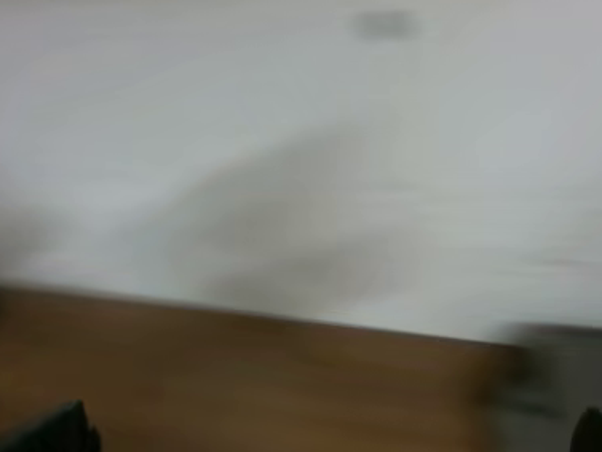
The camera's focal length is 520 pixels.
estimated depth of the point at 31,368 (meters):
0.611
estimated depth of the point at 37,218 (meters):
0.608
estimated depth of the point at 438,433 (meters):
0.460
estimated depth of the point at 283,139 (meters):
0.407
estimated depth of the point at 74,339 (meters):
0.627
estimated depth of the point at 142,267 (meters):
0.617
